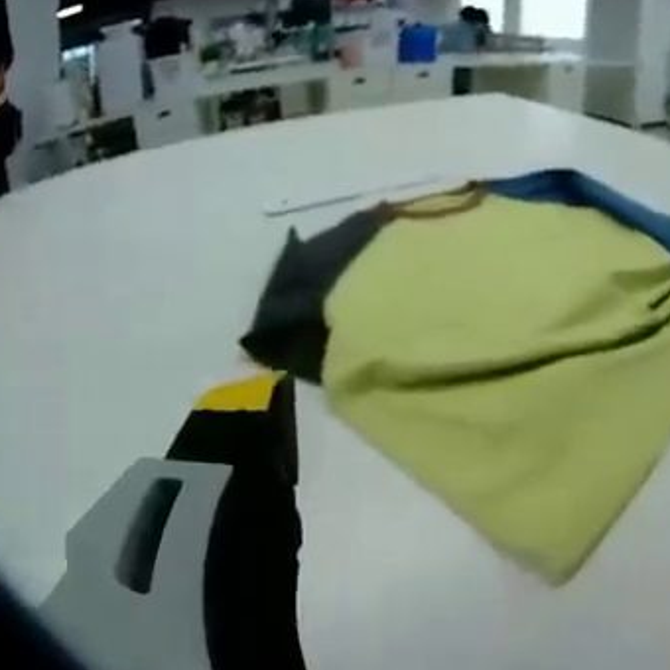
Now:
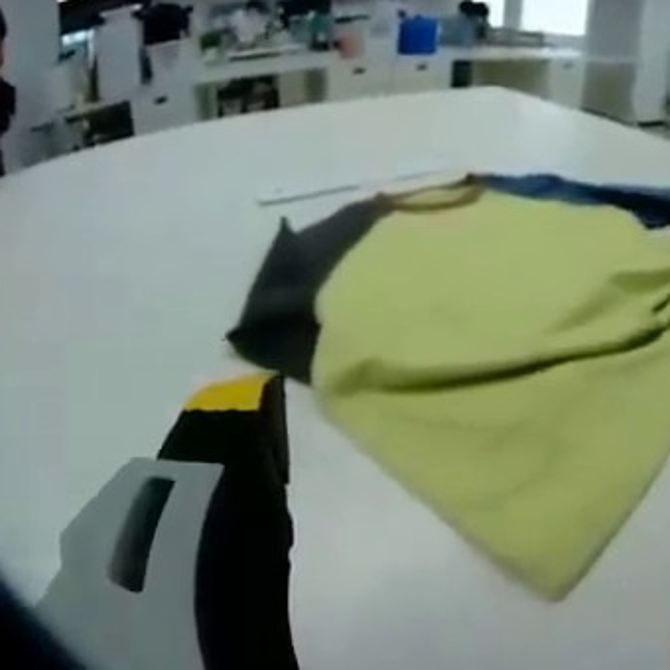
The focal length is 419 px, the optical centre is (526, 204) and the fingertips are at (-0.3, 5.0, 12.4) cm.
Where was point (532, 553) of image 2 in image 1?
[536, 541]
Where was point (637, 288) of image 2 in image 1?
[634, 286]
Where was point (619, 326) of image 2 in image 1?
[618, 322]
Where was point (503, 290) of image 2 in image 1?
[506, 291]
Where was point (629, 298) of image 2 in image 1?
[627, 295]
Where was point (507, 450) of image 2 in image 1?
[512, 443]
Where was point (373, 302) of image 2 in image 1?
[380, 305]
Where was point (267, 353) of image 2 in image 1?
[278, 356]
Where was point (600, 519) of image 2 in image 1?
[600, 508]
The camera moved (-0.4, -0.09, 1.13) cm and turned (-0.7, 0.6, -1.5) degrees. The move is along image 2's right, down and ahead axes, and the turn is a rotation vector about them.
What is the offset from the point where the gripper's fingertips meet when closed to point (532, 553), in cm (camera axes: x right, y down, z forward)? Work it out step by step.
Same point in image 1: (536, 541)
Lens distortion: too large to triangulate
Estimated depth ≈ 13.6 cm
Right of the camera ≈ 0.2 cm
Down from the camera ≈ 15.2 cm
From the fingertips = (right, down, depth) - fingertips = (0.2, 15.2, 13.6) - (-0.3, 5.0, 12.4) = (0.5, 10.2, 1.2) cm
Between the fingers? no
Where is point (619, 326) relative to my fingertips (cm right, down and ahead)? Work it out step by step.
Same point in image 1: (618, 322)
Lens distortion: small
Corrected for the turn = (618, 322) rotated by (0.7, -0.6, 1.5) degrees = (610, 319)
Shift in x = 610 - 619 = -9 px, too small to triangulate
Estimated depth ≈ 28.1 cm
Right of the camera ≈ 6.5 cm
Down from the camera ≈ 8.5 cm
From the fingertips = (right, down, depth) - fingertips = (6.5, 8.5, 28.1) - (-0.3, 5.0, 12.4) = (6.8, 3.5, 15.7) cm
Between the fingers? no
